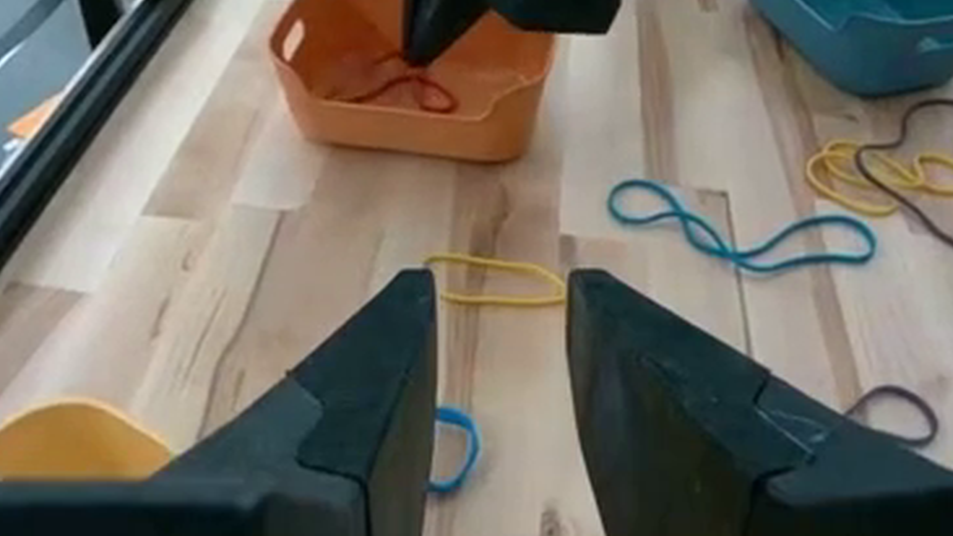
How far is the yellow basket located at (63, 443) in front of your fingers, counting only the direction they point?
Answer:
Roughly 14.4 cm.
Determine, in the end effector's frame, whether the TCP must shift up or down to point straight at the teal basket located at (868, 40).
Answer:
Down.
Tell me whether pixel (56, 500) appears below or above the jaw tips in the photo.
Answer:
Below.
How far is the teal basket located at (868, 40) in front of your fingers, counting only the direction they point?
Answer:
Roughly 37.6 cm.
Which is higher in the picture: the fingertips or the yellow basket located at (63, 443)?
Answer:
The fingertips.
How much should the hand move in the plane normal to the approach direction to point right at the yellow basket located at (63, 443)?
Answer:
13.7 cm left and 13.9 cm down.
